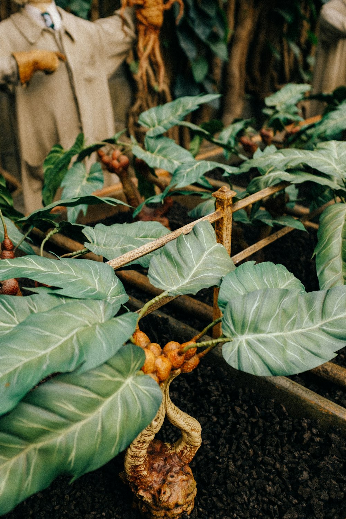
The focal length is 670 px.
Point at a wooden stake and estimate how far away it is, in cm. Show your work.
Location: (222, 238)
Edge pixels: (216, 337), (226, 187)
Apparent span = sqrt((226 - 216)^2 + (337 - 187)^2) = 150 px
Real span: about 37.8 cm
Depth = focal length * real span / apparent span = 670 * 37.8 / 150 = 168.8 cm
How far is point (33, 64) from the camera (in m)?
2.316
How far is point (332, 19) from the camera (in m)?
2.980
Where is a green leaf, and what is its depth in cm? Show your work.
Location: (49, 218)
Edge pixels: (16, 222), (124, 202)
Apparent span = sqrt((124 - 16)^2 + (222 - 202)^2) = 110 px
Real span: about 27.3 cm
Depth = focal length * real span / apparent span = 670 * 27.3 / 110 = 166.3 cm
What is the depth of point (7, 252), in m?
1.558
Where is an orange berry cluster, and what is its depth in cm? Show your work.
Location: (165, 357)
Edge pixels: (134, 343), (197, 364)
Apparent span = sqrt((197 - 134)^2 + (364 - 343)^2) = 66 px
Real span: about 13.1 cm
Depth = focal length * real span / apparent span = 670 * 13.1 / 66 = 133.0 cm
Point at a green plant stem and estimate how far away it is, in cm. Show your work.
Location: (208, 343)
Edge pixels: (181, 350), (231, 338)
Apparent span = sqrt((231 - 181)^2 + (350 - 338)^2) = 51 px
Real span: about 10.2 cm
Depth = focal length * real span / apparent span = 670 * 10.2 / 51 = 134.0 cm
